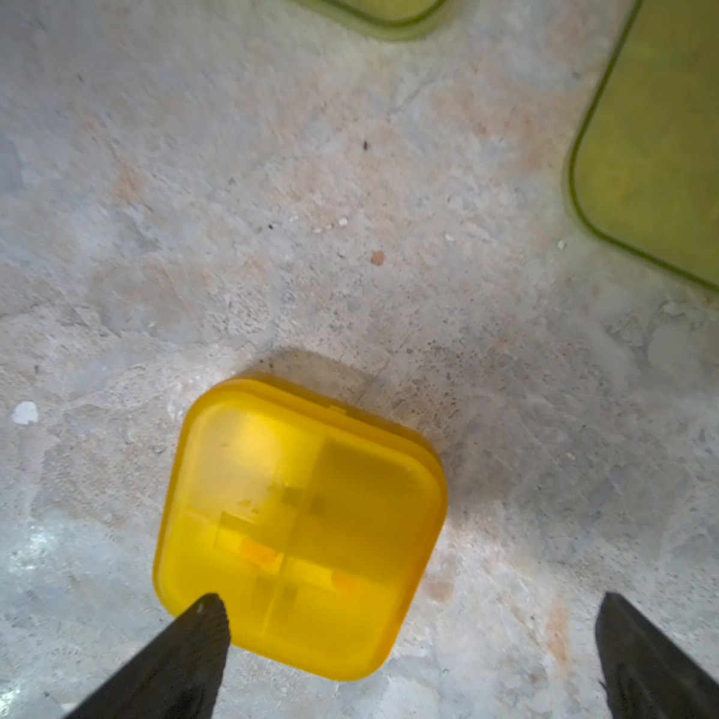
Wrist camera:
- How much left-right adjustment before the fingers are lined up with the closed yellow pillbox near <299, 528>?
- Left by 28 millimetres
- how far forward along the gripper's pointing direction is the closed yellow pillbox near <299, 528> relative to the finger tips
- 16 millimetres
